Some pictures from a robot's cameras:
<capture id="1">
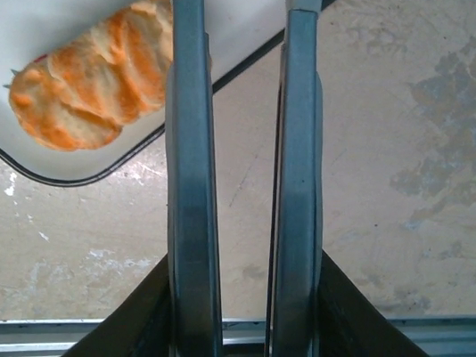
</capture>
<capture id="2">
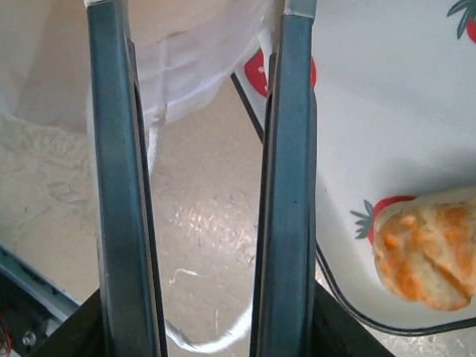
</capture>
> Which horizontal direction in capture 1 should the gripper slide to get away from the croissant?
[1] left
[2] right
[2] right
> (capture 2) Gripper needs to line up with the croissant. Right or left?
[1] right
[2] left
[1] right
